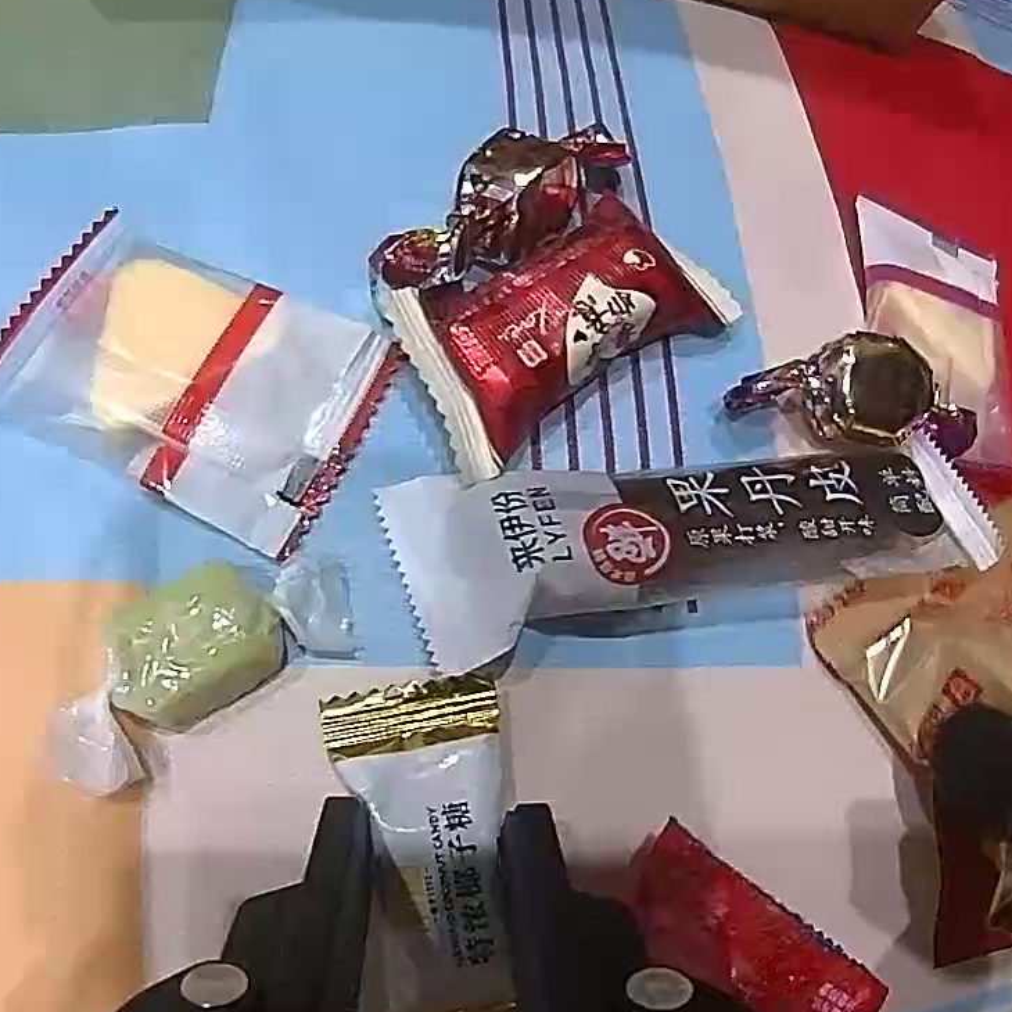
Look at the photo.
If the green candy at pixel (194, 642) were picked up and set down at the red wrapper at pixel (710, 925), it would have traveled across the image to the right.
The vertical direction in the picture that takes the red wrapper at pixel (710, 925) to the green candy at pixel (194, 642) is up.
